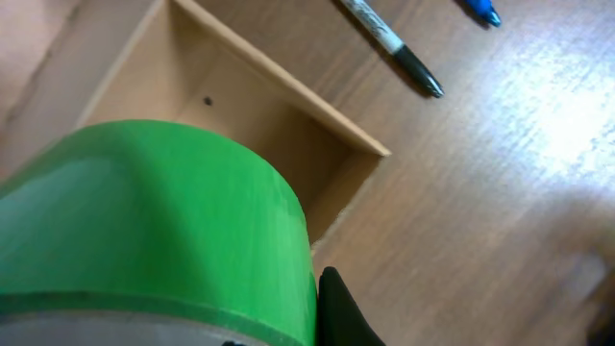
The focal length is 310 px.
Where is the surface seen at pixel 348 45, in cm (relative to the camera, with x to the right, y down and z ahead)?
(3.2, -10.2, 24.8)

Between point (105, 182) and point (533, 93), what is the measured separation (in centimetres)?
30.5

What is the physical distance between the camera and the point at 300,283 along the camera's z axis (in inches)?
2.91

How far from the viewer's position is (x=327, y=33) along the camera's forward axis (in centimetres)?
24.7

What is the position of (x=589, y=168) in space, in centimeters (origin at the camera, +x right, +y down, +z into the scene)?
(24.1, -0.4, 26.4)

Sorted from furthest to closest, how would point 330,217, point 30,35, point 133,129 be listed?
point 30,35, point 330,217, point 133,129

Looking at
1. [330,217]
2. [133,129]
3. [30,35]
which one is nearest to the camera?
[133,129]

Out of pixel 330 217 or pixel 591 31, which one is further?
pixel 591 31

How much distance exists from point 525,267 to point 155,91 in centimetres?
33.3

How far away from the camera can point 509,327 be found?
28.6cm

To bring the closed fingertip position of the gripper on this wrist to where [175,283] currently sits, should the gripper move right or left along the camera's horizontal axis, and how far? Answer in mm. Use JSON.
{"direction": "left", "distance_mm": 22}

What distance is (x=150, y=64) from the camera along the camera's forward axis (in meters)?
0.176

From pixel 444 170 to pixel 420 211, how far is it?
0.133ft

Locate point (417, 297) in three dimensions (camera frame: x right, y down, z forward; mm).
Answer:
(99, 112, 280)

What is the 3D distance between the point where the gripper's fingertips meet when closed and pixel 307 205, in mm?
170

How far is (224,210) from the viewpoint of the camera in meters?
0.069

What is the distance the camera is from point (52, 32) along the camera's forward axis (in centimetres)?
24.5

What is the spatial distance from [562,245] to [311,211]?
0.743ft

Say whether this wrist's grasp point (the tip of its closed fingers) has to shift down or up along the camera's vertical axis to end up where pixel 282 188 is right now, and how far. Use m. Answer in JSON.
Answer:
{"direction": "up", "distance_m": 0.029}

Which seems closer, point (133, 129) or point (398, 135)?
point (133, 129)

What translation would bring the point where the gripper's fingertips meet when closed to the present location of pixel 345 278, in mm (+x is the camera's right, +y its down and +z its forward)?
(34, 59, 182)

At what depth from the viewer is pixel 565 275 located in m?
0.279

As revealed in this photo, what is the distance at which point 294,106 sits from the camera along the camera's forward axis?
0.254 m

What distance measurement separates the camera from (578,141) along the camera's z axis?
261 mm

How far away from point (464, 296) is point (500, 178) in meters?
0.111
